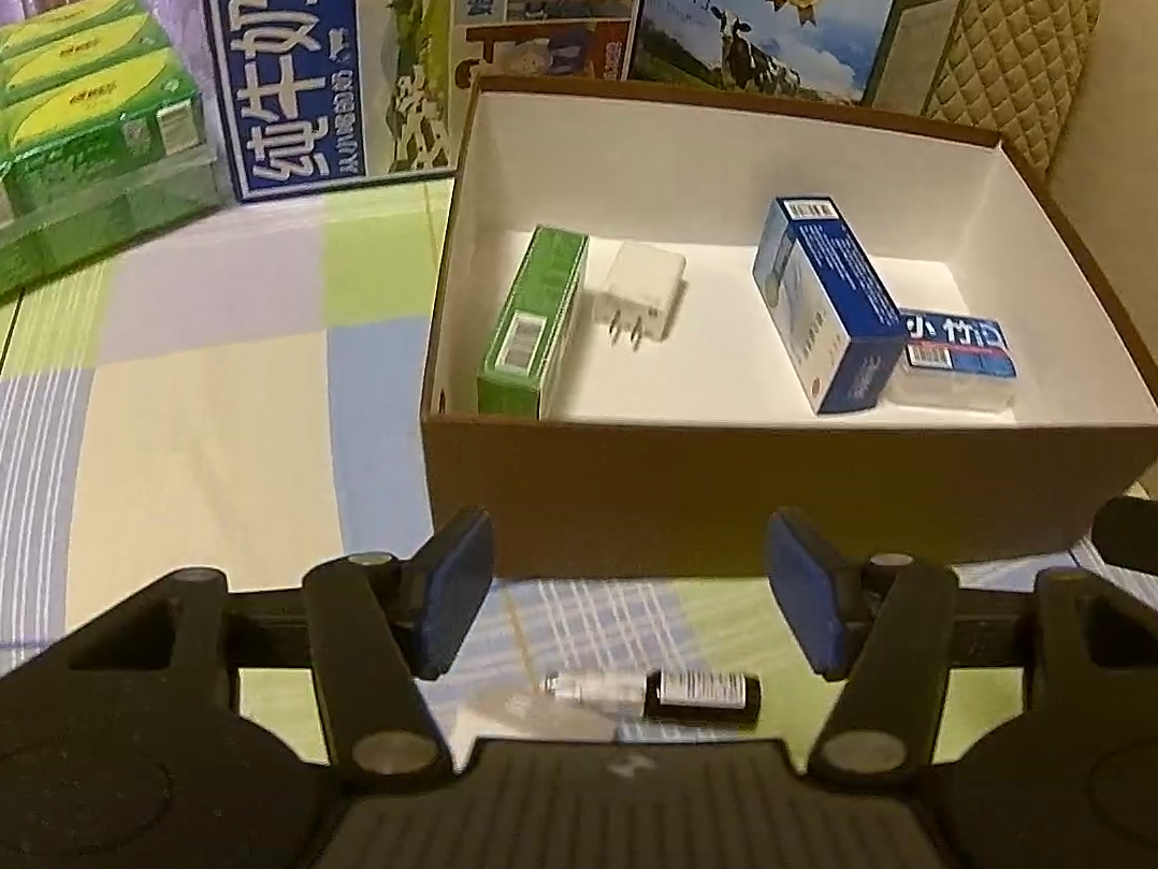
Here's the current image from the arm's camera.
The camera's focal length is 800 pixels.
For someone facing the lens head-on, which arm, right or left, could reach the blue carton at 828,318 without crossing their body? left
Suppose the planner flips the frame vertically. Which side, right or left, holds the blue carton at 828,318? right
